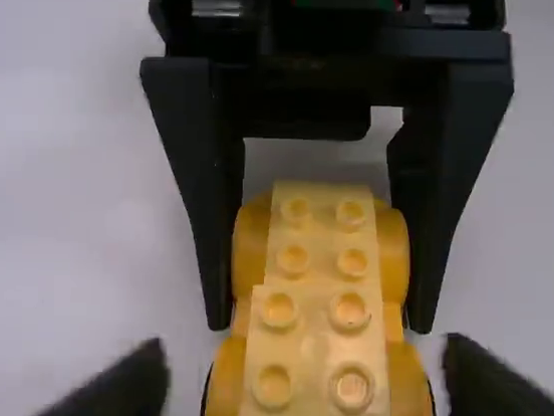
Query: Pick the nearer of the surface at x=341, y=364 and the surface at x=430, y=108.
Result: the surface at x=341, y=364
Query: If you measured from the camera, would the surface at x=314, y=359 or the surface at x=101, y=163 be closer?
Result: the surface at x=314, y=359
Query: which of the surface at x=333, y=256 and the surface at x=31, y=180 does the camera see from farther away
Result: the surface at x=31, y=180
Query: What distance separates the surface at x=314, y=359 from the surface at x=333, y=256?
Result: roughly 1.1 inches
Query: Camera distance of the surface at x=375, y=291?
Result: roughly 3.7 inches
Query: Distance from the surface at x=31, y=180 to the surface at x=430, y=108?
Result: roughly 6.9 inches
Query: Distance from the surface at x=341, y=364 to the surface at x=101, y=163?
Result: roughly 6.1 inches
